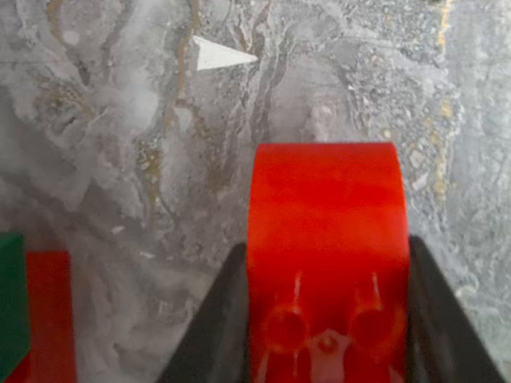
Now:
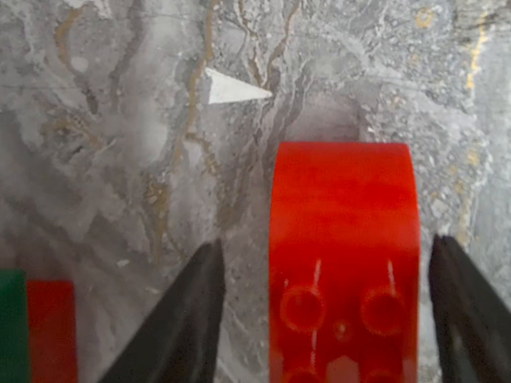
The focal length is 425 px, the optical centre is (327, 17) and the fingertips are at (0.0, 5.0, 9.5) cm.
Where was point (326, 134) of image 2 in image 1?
[309, 96]
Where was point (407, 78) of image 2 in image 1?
[383, 37]
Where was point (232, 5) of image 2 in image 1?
out of view
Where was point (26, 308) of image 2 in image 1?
[25, 273]
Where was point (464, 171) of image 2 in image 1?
[439, 123]
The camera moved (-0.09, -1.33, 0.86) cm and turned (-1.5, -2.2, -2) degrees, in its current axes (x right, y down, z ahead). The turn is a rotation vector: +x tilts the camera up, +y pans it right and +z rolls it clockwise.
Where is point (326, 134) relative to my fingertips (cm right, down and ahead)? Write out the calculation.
In image 1: (309, 96)
Lens distortion: small
With the camera's turn undone = (309, 96) rotated by (1.5, 2.2, 2) degrees = (323, 84)
Shift in y = 84 − 134 = -50 px
Pixels from centre = 84 − 17 = 67 px
Depth = (focal length × move down − pixels from centre × move ahead) / shift = (425 × (-1.33) − 67 × 0.86) / (-50) = (-565.25 − 57.62) / (-50) = -622.87 / (-50) = 12.5 cm
Right of the camera ≈ 0.0 cm
Down from the camera ≈ 3.2 cm
Offset = (right, down, depth) − fingertips = (0.0, 3.2, 12.5) − (0.0, 5.0, 9.5) = (0.0, -1.8, 3.0) cm
Between the fingers? no
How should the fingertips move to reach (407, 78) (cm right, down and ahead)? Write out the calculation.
In image 1: (383, 37)
Lens distortion: small
With the camera's turn undone = (383, 37) rotated by (1.5, 2.2, 2) degrees = (399, 28)
Shift in y = 28 − 78 = -50 px
Pixels from centre = 28 − 17 = 11 px
Depth = (focal length × move down − pixels from centre × move ahead) / shift = (425 × (-1.33) − 11 × 0.86) / (-50) = (-565.25 − 9.46) / (-50) = -574.71 / (-50) = 11.5 cm
Right of the camera = (x − centre x) × depth / focal length = (407 − 327) × 11.5 / 425 = 2.2 cm
Down from the camera = (y − centre y) × depth / focal length = (78 − 17) × 11.5 / 425 = 1.7 cm
Offset = (right, down, depth) − fingertips = (2.2, 1.7, 11.5) − (0.0, 5.0, 9.5) = (2.2, -3.3, 2.0) cm
Between the fingers? no
